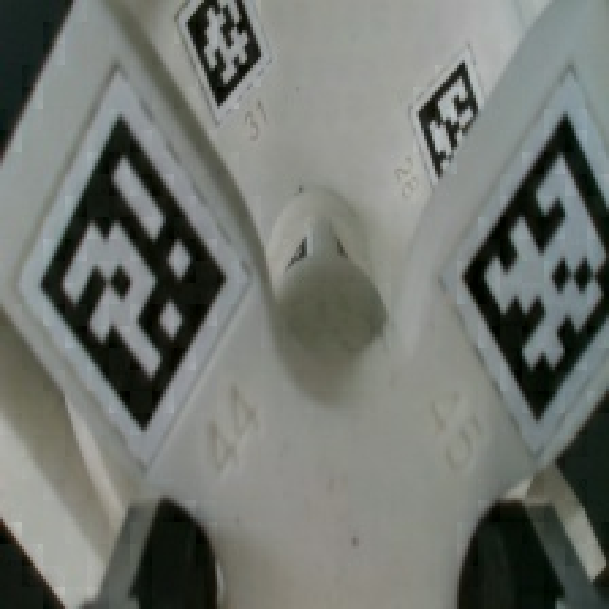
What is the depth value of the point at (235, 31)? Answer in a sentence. From the viewpoint of this photo, the point at (235, 31) is 16.0 centimetres away.
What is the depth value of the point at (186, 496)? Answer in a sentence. From the viewpoint of this photo, the point at (186, 496) is 7.2 centimetres away.
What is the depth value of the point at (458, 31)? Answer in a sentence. From the viewpoint of this photo, the point at (458, 31) is 16.2 centimetres away.
